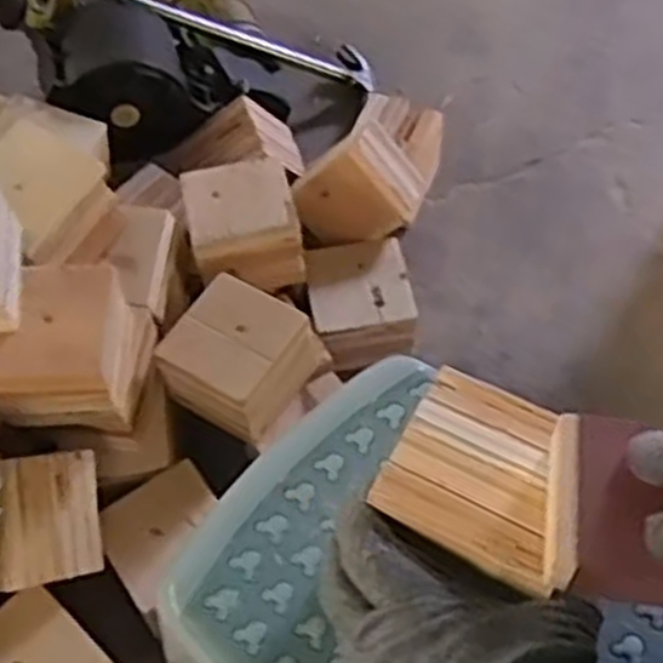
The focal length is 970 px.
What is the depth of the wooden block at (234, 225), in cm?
88.5
